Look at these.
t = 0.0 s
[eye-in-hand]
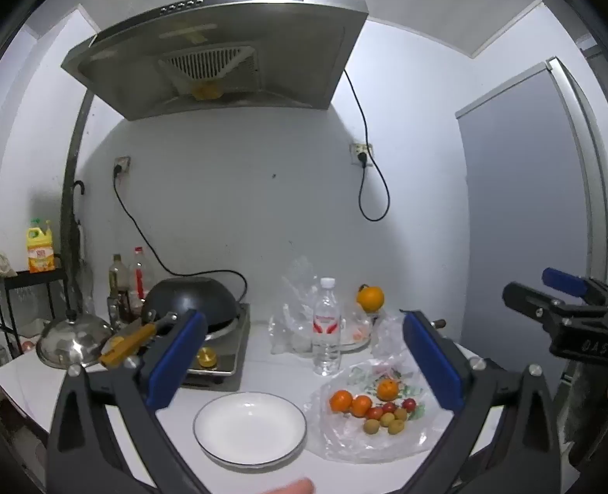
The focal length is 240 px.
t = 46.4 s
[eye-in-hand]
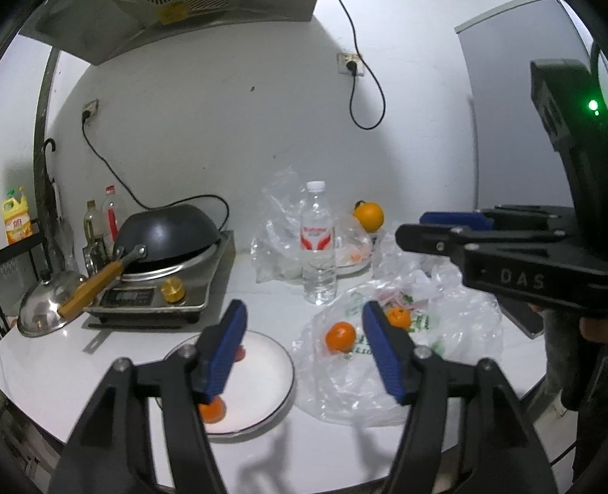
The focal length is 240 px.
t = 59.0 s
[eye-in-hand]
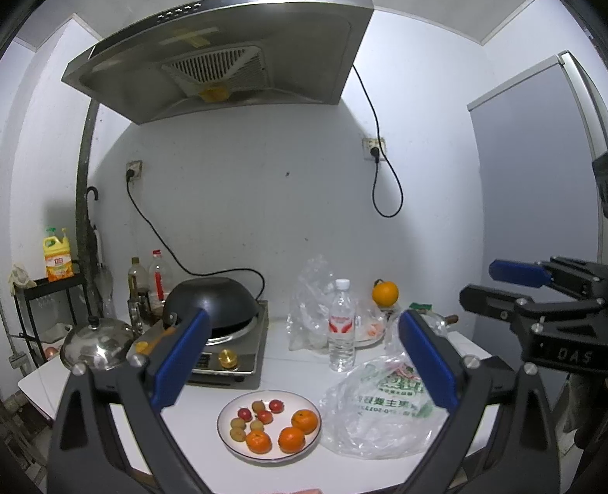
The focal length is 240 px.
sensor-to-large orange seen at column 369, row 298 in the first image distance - 763mm
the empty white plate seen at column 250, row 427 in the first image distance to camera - 304mm
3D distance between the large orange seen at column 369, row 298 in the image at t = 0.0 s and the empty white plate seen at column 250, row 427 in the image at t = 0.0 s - 567mm
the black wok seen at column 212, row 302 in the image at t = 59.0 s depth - 593mm
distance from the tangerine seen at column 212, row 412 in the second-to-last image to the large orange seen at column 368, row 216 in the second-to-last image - 621mm
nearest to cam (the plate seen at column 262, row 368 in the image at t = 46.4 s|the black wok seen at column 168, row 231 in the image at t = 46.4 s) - the plate
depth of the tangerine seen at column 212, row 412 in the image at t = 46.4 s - 189mm
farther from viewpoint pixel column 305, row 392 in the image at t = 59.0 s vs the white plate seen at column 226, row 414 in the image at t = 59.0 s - pixel column 305, row 392 in the image at t = 59.0 s
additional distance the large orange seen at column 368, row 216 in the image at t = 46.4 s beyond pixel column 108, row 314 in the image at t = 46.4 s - 344mm
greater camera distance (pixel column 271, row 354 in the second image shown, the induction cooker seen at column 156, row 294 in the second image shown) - the induction cooker seen at column 156, row 294 in the second image shown
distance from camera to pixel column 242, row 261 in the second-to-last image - 693mm
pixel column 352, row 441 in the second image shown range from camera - 177mm
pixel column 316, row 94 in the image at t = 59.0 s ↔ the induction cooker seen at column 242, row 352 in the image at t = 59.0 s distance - 871mm
